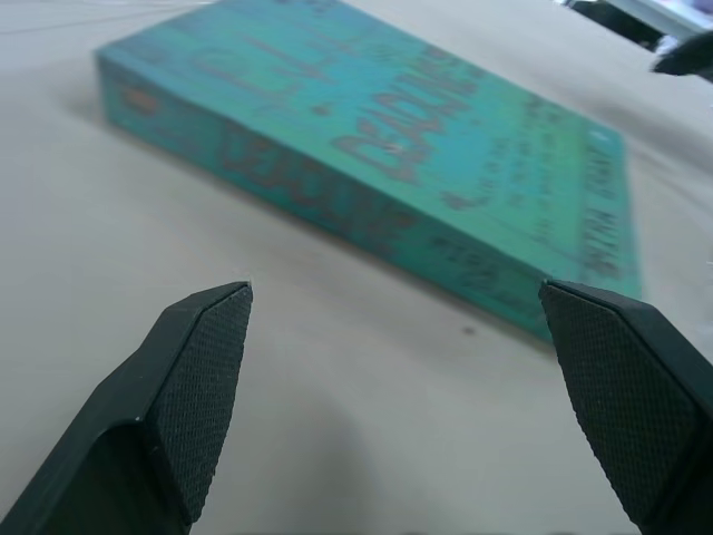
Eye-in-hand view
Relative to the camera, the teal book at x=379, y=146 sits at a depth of 0.171 meters.
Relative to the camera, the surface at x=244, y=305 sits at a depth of 0.096 meters.
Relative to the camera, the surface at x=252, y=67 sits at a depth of 0.183 meters.
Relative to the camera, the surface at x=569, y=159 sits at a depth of 0.223 meters.
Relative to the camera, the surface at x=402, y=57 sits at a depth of 0.247 meters.
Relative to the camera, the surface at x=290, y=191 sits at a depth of 0.166 meters.
